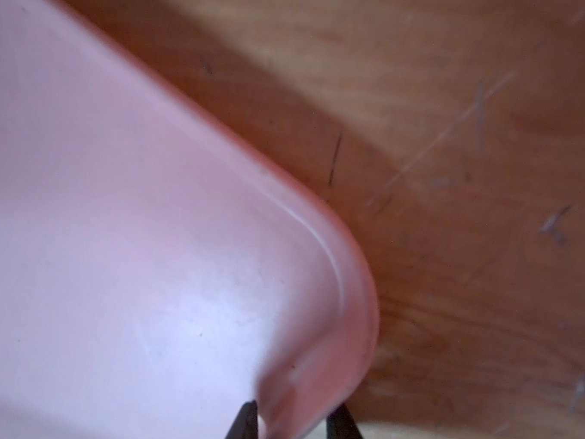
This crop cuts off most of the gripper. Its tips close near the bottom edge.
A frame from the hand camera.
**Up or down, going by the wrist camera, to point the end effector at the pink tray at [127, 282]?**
up

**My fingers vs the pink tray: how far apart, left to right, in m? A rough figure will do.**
0.05m to the left

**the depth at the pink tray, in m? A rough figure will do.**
0.09m

